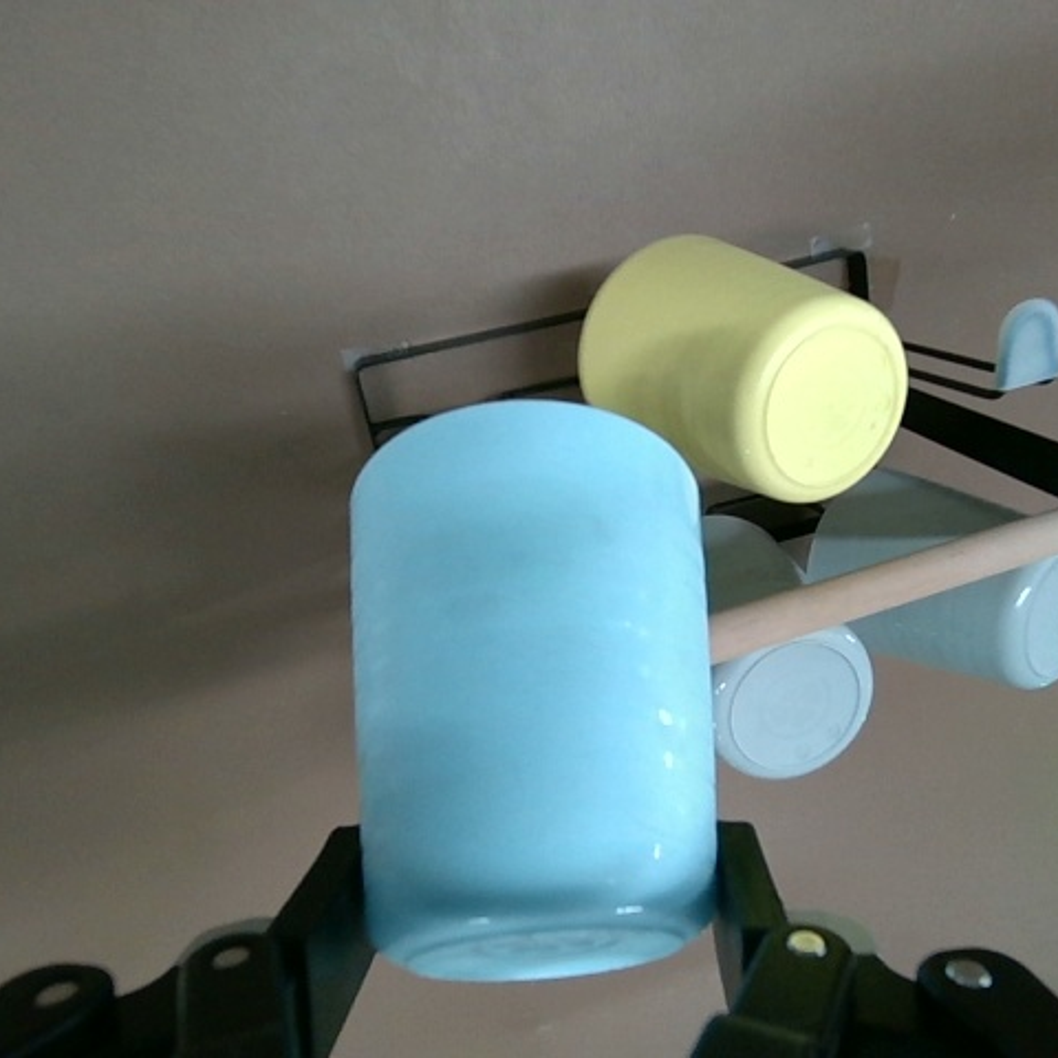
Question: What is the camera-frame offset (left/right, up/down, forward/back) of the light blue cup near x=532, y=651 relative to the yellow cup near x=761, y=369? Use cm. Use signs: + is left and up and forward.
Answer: [5.3, -6.2, -9.4]

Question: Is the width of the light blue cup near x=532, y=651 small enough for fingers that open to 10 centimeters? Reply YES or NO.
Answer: YES.

